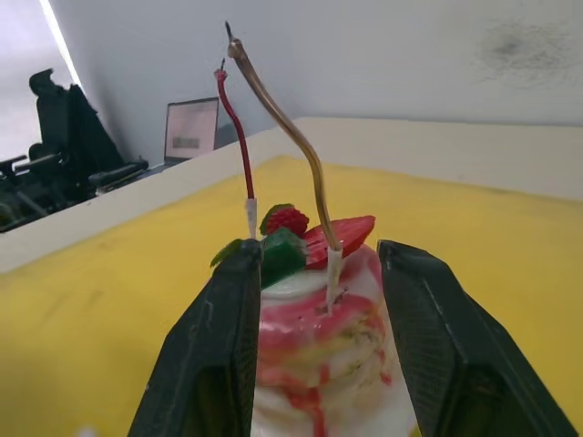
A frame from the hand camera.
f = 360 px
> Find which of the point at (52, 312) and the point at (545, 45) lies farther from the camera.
The point at (545, 45) is the more distant one.
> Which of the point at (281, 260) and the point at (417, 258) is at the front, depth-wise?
Should be the point at (417, 258).
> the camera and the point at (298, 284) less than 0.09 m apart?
no
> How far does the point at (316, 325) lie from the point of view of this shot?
Depth: 0.13 m.
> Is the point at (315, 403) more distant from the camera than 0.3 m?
no
